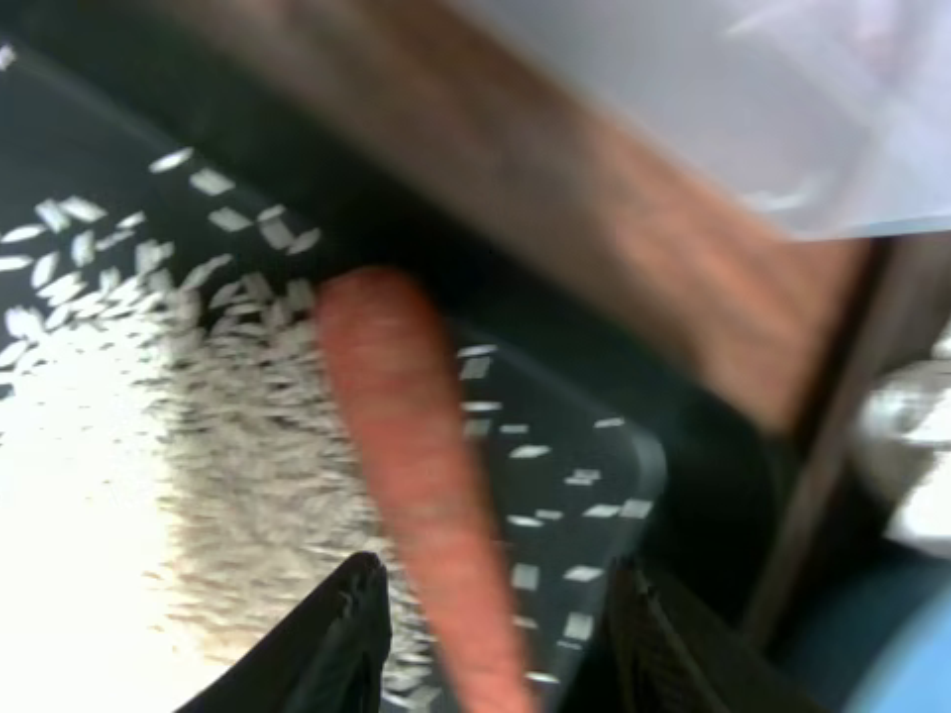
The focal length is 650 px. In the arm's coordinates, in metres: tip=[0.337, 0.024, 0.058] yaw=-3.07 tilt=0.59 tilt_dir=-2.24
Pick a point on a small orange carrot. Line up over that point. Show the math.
Small orange carrot: at (421, 474)
Going straight down, the gripper lands at: (405, 511)
Error right in the image ≈ 0.003 m
Error up in the image ≈ 0.008 m
Image right, in the arm's axes = (cos(yaw), sin(yaw)) = (cos(-3.07), sin(-3.07)) = (-0.997, -0.072)
Image up, in the arm's axes = (-sin(yaw), cos(yaw)) = (0.072, -0.997)
Move = error right × image right + error up × image up = 0.003 × (-0.997, -0.072) + 0.008 × (0.072, -0.997) = (-0.002, -0.008) m
Target = tip + move = (0.337, 0.024) + (-0.002, -0.008) = (0.335, 0.016) m
Distance to move = √((-0.002)² + (-0.008)²) = 0.008 m
Lined up before the move (within 0.02 m)? 0.008 < 0.02, so yes
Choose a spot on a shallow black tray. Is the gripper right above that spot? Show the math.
Shallow black tray: at (619, 452)
Going straight down, the gripper lands at: (405, 511)
Error right in the image ≈ 0.069 m
Error up in the image ≈ 0.004 m
Image right, in the arm's axes = (cos(yaw), sin(yaw)) = (cos(-3.07), sin(-3.07)) = (-0.997, -0.072)
Image up, in the arm's axes = (-sin(yaw), cos(yaw)) = (0.072, -0.997)
Move = error right × image right + error up × image up = 0.069 × (-0.997, -0.072) + 0.004 × (0.072, -0.997) = (-0.069, -0.009) m
Target = tip + move = (0.337, 0.024) + (-0.069, -0.009) = (0.268, 0.015) m
Distance to move = √((-0.069)² + (-0.009)²) = 0.070 m
Lined up (within 0.02 m)? 0.070 ≥ 0.02, so no
